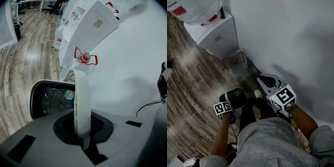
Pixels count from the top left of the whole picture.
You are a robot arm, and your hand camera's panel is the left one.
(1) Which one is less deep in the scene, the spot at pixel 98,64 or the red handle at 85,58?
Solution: the red handle at 85,58
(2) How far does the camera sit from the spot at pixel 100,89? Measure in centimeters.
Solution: 54.0 cm
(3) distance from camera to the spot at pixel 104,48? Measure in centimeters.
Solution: 39.5 cm
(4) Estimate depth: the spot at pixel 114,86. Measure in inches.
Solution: 15.8 in
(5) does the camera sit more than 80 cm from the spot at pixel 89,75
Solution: no
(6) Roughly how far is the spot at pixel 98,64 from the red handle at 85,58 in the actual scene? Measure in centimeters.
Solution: 20.1 cm
